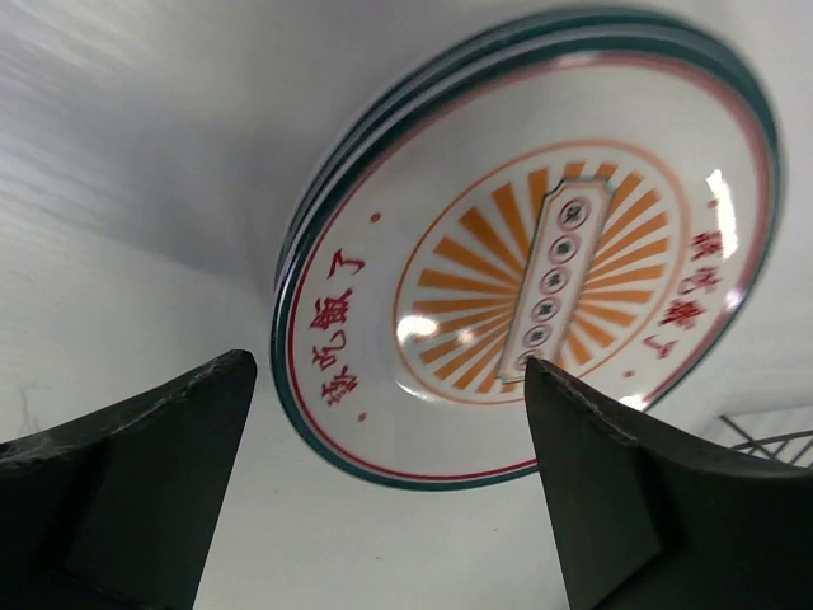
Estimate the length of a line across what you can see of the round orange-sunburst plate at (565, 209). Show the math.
Physical size ≈ 17.8 cm
Edges: (278, 388), (771, 118)
Size in pixels = √((771 − 278)² + (388 − 118)²) = 562 px
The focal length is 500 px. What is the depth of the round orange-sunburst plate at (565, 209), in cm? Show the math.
Depth = focal length × physical size ÷ size in pixels = 500 × 17.8 ÷ 562 = 15.8 cm
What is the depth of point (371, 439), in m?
0.187
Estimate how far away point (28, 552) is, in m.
0.064
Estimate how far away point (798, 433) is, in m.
0.346
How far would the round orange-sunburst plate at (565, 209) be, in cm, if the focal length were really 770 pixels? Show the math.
Depth = focal length × physical size ÷ size in pixels = 770 × 17.8 ÷ 562 = 24.4 cm
